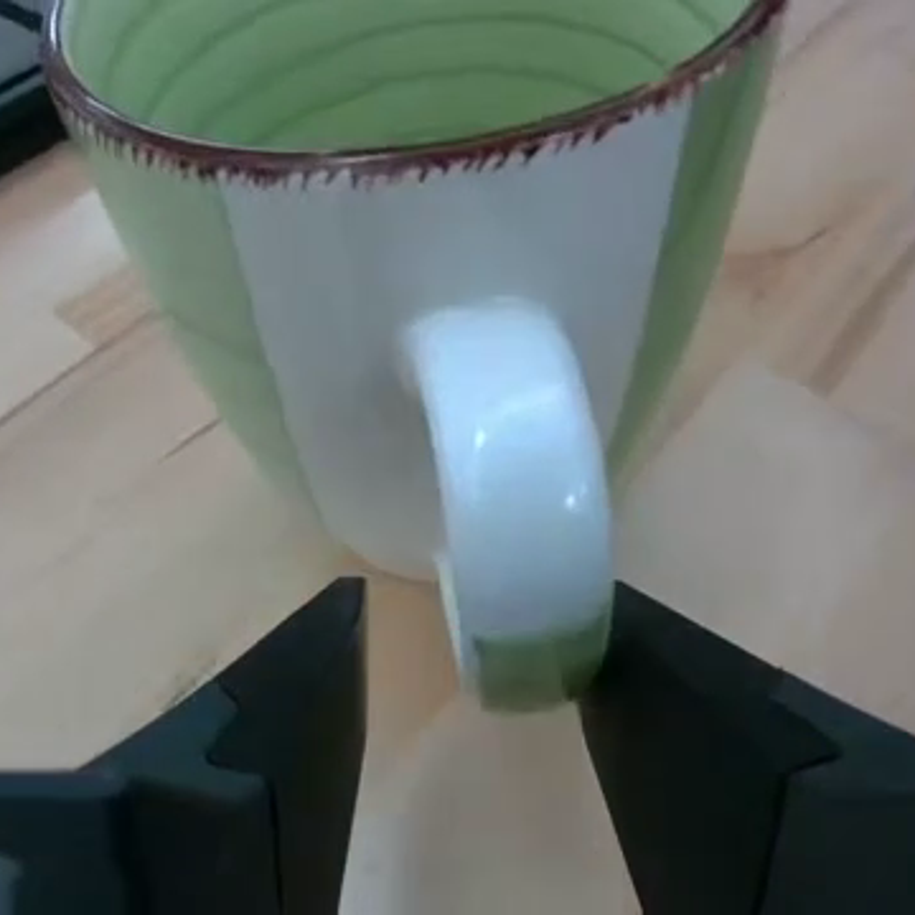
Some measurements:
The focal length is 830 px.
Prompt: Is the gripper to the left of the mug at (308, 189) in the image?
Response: No.

